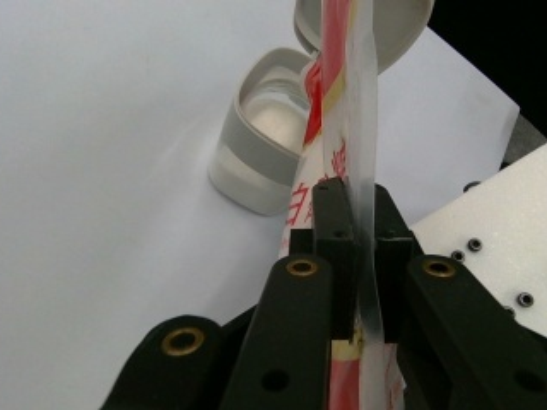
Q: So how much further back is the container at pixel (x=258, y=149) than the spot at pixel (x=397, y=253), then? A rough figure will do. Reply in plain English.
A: I'd say 140 mm.
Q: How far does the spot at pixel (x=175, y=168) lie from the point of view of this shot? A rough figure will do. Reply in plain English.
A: 299 mm or so.
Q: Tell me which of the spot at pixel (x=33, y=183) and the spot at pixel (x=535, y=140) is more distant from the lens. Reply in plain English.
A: The spot at pixel (x=535, y=140) is the more distant one.
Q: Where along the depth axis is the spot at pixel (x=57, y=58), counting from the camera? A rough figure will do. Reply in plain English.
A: Roughly 303 mm.
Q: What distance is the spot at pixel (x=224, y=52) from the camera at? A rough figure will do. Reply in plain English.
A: Its depth is about 351 mm.
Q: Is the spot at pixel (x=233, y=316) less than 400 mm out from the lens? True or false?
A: true
